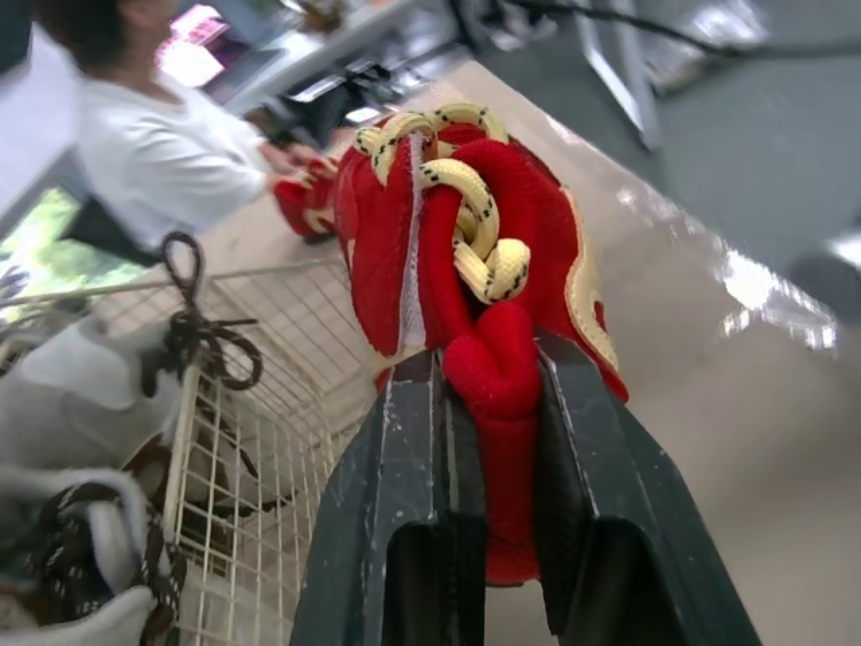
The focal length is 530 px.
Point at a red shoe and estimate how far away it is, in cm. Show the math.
Position in the image: (303, 198)
Endpoints: (302, 237), (305, 170)
Span in pixels = √((305 - 302)² + (237 - 170)²) = 67 px
True span ≈ 6.5 cm
Distance from the camera = focal length × true span / span in pixels = 530 × 6.5 / 67 = 51.4 cm
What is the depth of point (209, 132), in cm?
93.6
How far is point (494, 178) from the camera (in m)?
0.104
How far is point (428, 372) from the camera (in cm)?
7.4
